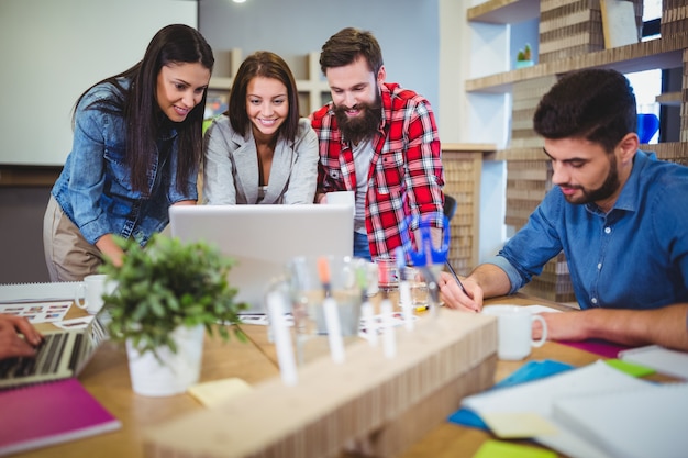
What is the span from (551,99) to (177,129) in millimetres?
1208

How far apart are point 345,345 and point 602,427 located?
0.49 m

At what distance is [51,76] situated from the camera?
11.4 feet

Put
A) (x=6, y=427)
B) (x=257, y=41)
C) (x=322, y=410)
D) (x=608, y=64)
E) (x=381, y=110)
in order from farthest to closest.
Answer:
(x=257, y=41), (x=608, y=64), (x=381, y=110), (x=6, y=427), (x=322, y=410)

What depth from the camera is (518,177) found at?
12.1 ft

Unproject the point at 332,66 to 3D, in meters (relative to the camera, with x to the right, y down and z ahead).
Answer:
(-0.04, -0.59, 2.23)

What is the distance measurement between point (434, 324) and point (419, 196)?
4.96 ft

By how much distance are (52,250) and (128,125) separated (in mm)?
591

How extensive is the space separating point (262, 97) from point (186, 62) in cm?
27

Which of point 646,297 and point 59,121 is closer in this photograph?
point 646,297

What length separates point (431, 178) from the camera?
7.79 feet

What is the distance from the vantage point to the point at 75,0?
350 cm

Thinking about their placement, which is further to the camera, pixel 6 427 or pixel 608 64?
pixel 608 64

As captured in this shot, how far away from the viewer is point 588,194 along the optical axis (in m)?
1.43

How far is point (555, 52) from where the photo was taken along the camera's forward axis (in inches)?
132

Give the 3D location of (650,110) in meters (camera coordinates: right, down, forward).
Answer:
(1.79, -0.69, 3.62)

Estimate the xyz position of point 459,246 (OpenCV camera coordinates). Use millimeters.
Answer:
(741, 112, 3961)

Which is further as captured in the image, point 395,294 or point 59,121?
point 59,121

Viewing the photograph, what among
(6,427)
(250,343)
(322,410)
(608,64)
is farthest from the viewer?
(608,64)

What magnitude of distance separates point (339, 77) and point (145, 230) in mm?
879

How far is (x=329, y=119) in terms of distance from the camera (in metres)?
2.47

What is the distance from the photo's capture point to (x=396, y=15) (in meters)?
4.25

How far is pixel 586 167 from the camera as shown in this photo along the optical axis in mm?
1414
